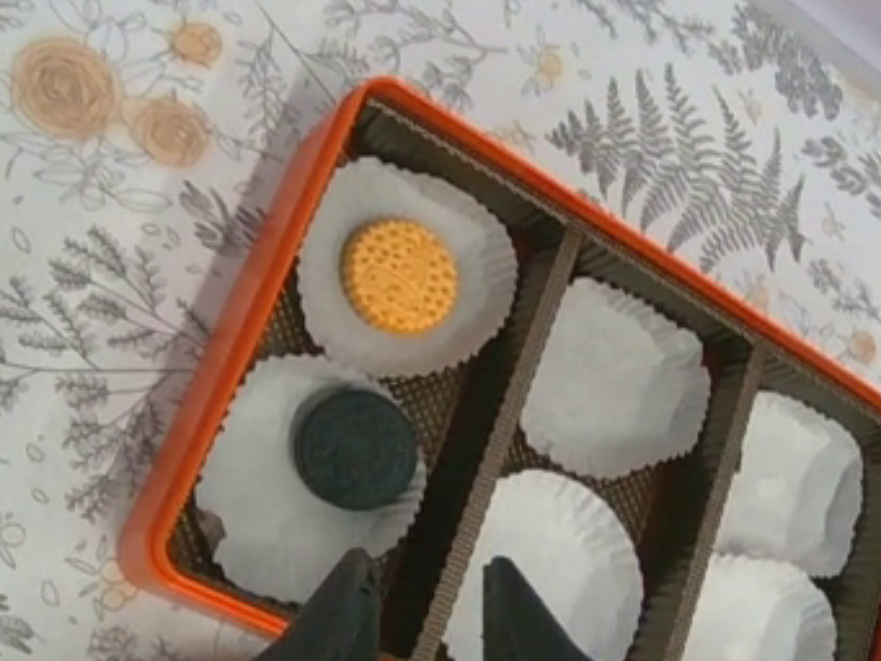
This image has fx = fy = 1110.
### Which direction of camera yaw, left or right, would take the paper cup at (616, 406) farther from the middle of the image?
Left

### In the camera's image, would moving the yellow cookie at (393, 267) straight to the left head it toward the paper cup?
No

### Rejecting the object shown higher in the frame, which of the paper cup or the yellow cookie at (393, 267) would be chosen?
The paper cup

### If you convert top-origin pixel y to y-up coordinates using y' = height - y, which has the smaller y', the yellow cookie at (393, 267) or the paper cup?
The paper cup

